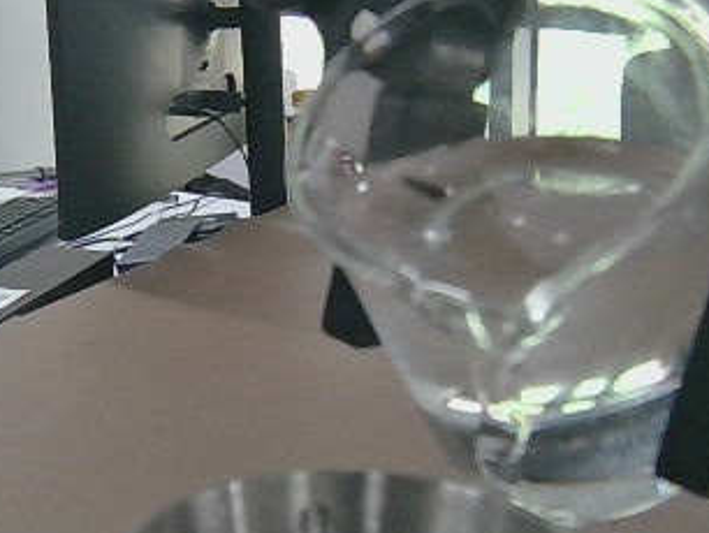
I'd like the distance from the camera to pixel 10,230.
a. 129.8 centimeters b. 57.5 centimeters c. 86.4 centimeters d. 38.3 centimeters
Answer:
a. 129.8 centimeters
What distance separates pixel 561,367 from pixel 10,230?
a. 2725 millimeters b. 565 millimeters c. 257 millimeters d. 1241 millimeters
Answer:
d. 1241 millimeters
